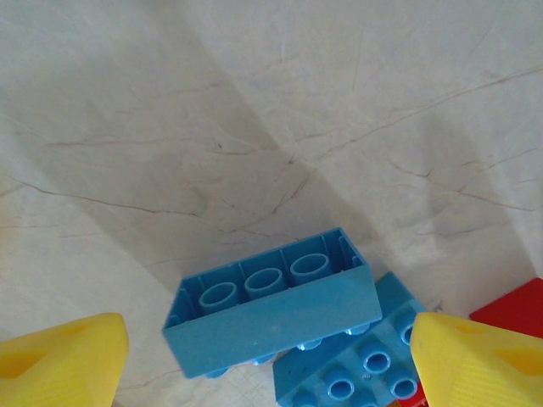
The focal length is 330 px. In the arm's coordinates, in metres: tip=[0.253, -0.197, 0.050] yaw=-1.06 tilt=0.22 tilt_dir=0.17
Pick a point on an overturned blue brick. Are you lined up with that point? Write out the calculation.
Overturned blue brick: pixel (271, 309)
Going straight down, the gripper lands at: (268, 320)
Gap right in the image: about 0.001 m
Gap up in the image: about 0.004 m
Image right, in the arm's axes = (cos(yaw), sin(yaw)) = (cos(-1.06), sin(-1.06)) = (0.489, -0.872)
Image up, in the arm's axes = (-sin(yaw), cos(yaw)) = (0.872, 0.489)
Move = gap right * image right + gap up * image up = 0.001 * (0.489, -0.872) + 0.004 * (0.872, 0.489) = (0.004, 0.001) m
New position = tip + move = (0.253, -0.197) + (0.004, 0.001) = (0.257, -0.196) m
Distance to move = sqrt(0.004^2 + 0.001^2) = 0.004 m
Lined up (within 0.02 m)? 0.004 < 0.02, so yes
